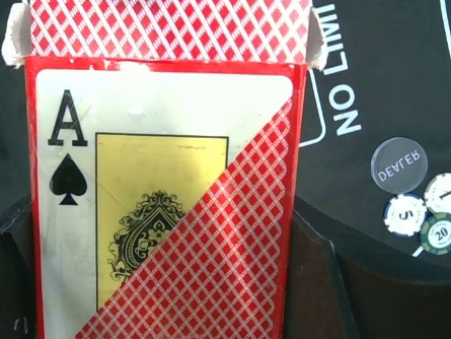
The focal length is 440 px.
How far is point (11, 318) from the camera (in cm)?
9.3
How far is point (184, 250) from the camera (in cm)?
10.7
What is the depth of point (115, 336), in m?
0.11
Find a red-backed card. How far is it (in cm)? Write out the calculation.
Location: (165, 136)
Endpoints: (34, 212), (289, 218)
Apparent size = √((289 - 34)² + (218 - 212)²) = 255 px
Physical size ≈ 6.2 cm
Depth = focal length · physical size / apparent size = 440 · 6.2 / 255 = 10.7 cm
